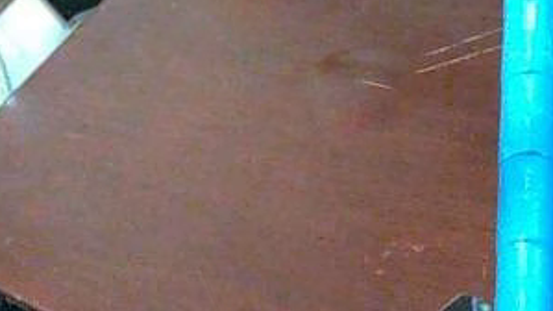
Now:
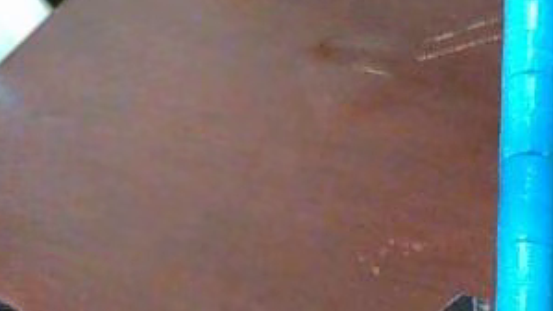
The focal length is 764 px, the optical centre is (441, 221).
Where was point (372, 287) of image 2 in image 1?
[377, 287]
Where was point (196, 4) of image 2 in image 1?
[208, 22]
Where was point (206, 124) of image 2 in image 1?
[220, 137]
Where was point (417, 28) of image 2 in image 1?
[416, 42]
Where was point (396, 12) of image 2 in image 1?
[397, 26]
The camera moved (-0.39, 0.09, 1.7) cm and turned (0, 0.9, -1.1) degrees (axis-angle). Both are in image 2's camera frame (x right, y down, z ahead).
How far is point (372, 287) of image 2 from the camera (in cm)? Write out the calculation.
Same point in image 1: (377, 287)
Lens distortion: small
Without the rotation = (377, 287) rotated by (0, -0.9, 1.1) degrees = (364, 286)
Disparity in x = 364 - 372 = -8 px, too small to triangulate
Depth ≈ 21.6 cm
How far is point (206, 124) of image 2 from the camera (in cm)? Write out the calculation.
Same point in image 1: (220, 137)
Lens distortion: small
Without the rotation = (220, 137) rotated by (0, -0.9, 1.1) degrees = (209, 132)
Disparity in y = 132 - 124 = 8 px, too small to triangulate
Depth ≈ 28.4 cm
